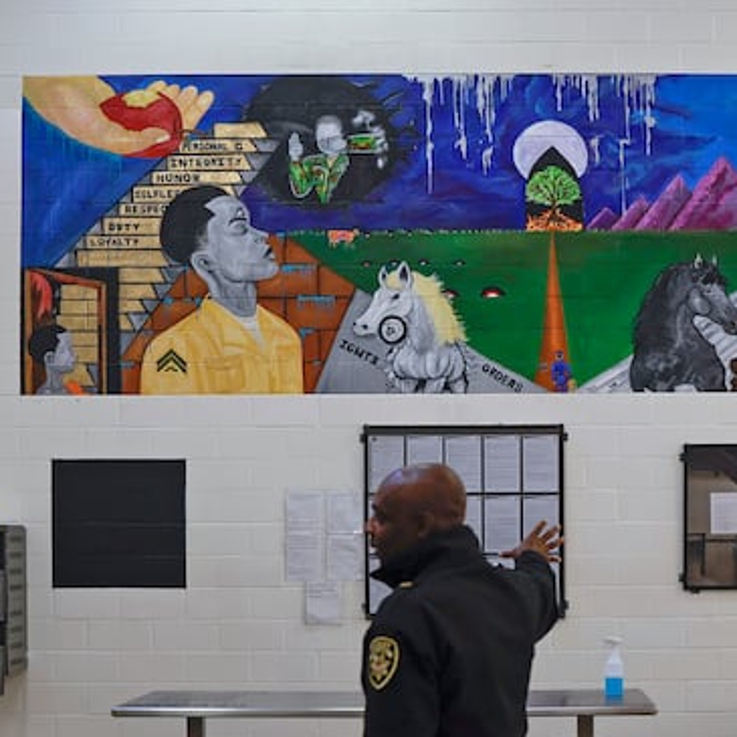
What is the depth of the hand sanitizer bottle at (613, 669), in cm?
660.2
